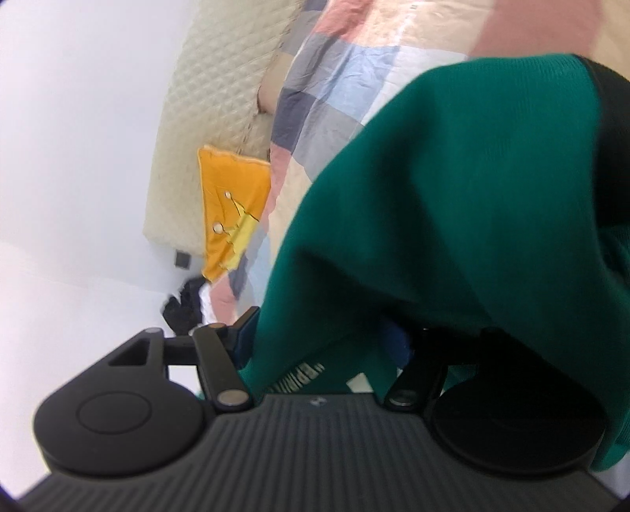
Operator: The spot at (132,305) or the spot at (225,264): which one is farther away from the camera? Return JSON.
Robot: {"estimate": "spot at (132,305)"}
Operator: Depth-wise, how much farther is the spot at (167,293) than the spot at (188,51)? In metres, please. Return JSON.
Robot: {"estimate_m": 0.820}
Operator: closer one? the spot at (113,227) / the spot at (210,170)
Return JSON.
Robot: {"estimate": "spot at (210,170)"}
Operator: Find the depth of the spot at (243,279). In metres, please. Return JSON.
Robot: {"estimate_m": 0.969}
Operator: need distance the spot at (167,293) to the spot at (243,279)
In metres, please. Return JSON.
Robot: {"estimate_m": 1.011}
